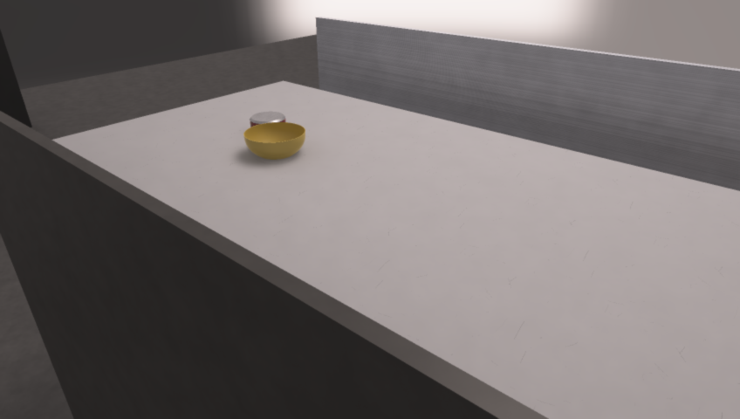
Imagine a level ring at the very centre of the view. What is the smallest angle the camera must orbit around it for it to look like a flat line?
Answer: about 28 deg
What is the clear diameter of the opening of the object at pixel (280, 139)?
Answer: about 0.13 metres
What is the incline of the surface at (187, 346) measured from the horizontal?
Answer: about 90 deg
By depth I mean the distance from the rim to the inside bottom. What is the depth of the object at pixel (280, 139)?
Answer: about 0.04 metres
